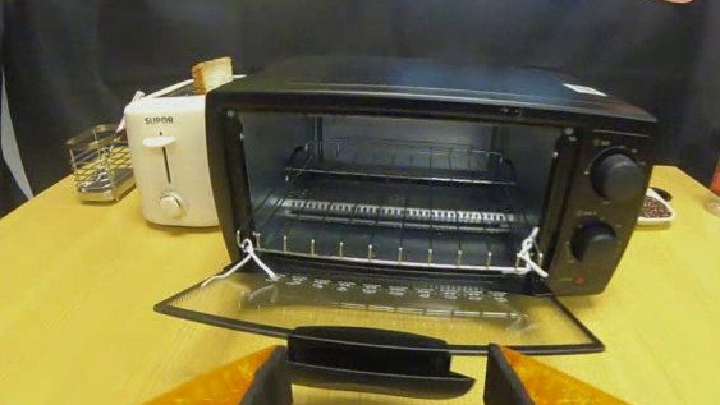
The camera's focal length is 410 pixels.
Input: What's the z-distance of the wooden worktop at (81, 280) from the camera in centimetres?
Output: 33.7 centimetres
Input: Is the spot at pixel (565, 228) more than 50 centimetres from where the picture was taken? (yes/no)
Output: no
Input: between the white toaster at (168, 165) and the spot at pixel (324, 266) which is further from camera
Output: the white toaster at (168, 165)
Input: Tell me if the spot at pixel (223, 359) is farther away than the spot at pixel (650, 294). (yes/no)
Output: no
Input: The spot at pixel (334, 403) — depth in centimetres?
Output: 24.4 centimetres
